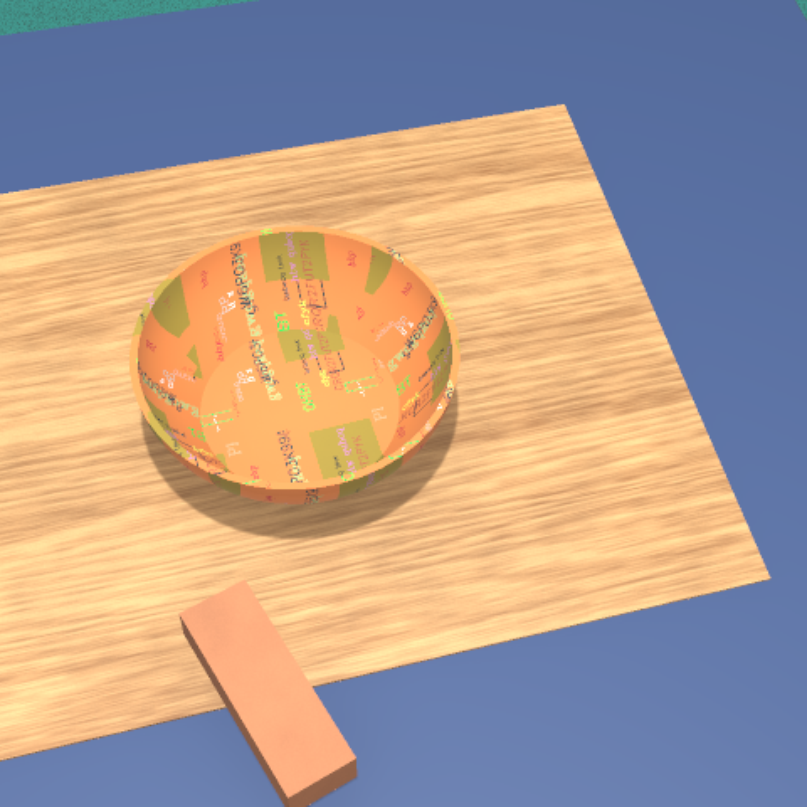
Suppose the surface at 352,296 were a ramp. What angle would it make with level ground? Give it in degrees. 57 deg.
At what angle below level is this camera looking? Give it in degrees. 55 deg.
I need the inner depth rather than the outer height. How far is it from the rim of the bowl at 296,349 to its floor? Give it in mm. 43 mm.
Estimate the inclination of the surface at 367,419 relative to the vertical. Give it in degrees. 90 deg.
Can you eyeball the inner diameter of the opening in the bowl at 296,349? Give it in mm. 132 mm.
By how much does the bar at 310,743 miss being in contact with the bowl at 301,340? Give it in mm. 33 mm.
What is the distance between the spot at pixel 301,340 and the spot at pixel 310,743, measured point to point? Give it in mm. 201 mm.
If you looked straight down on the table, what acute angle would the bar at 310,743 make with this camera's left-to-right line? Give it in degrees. 59 deg.
